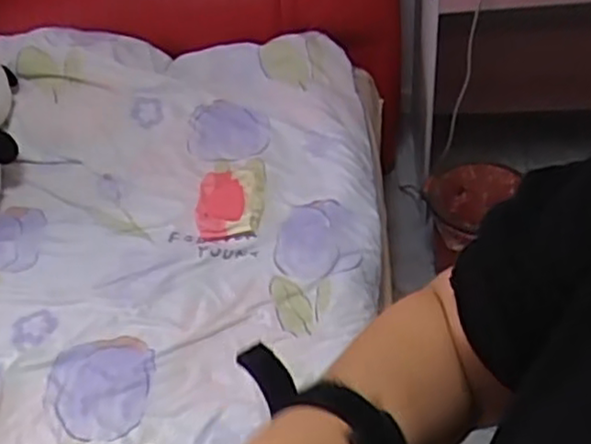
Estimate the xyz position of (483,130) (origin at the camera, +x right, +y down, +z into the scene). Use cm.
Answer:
(45.6, -22.3, 170.3)

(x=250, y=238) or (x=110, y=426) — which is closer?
(x=110, y=426)

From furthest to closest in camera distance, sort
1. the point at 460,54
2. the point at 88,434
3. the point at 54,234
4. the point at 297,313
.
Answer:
the point at 460,54 → the point at 54,234 → the point at 297,313 → the point at 88,434

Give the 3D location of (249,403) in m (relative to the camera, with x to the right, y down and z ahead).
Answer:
(-0.069, 0.269, 1.028)

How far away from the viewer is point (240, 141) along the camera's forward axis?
1.433 metres

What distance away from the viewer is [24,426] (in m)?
1.040

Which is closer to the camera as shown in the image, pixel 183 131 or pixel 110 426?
pixel 110 426

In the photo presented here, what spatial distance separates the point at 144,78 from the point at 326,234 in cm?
63.6

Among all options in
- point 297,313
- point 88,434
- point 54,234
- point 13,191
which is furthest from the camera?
point 13,191

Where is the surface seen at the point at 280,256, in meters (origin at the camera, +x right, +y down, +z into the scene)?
(-0.027, 0.060, 1.226)

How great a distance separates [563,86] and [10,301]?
1.283m

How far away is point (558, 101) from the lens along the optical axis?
65.07 inches

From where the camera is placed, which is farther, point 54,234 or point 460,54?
point 460,54

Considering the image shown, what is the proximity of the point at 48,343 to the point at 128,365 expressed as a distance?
150 mm

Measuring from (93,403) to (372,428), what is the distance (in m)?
0.827

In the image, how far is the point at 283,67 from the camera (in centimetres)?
154.1

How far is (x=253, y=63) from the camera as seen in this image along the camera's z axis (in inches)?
60.84

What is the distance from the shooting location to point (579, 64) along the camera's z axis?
5.218 ft

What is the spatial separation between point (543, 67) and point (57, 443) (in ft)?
4.194

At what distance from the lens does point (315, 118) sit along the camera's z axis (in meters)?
1.447

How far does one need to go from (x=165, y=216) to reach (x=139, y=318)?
246 millimetres

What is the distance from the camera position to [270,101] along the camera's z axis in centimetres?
149.6

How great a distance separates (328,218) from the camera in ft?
4.118
